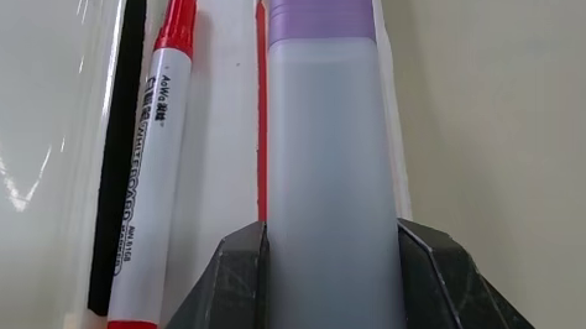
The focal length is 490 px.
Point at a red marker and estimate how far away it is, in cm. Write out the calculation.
Position in the image: (139, 272)
Endpoints: (131, 166), (176, 172)
Apparent size = √((176 - 131)² + (172 - 166)²) = 45 px
Real size ≈ 1.3 cm
Distance from the camera = focal length · real size / apparent size = 490 · 1.3 / 45 = 14.2 cm
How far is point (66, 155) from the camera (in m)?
0.146
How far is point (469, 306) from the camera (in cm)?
6.8
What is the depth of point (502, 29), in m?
0.151
